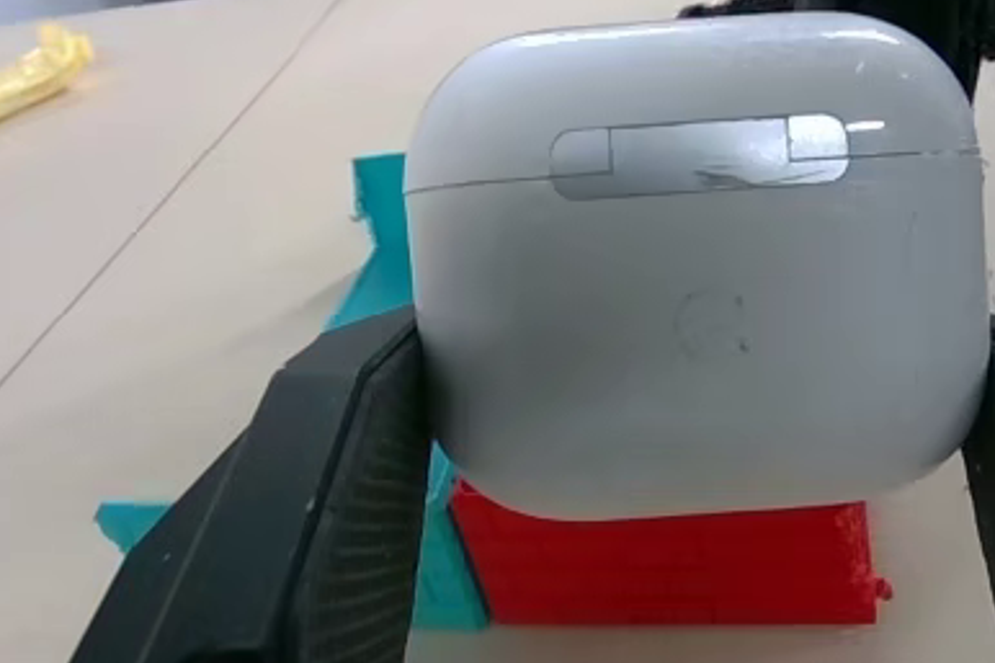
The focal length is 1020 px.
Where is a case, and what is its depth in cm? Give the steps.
Position in the image: (707, 259)
Opposite edges: (416, 286), (982, 246)
Span in the image = sqrt((982 - 416)^2 + (286 - 246)^2) = 567 px
Real span ≈ 5.1 cm
Depth = focal length * real span / span in the image = 1020 * 5.1 / 567 = 9.2 cm
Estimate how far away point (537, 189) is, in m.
0.086
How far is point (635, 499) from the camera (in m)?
0.089
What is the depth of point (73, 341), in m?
0.353
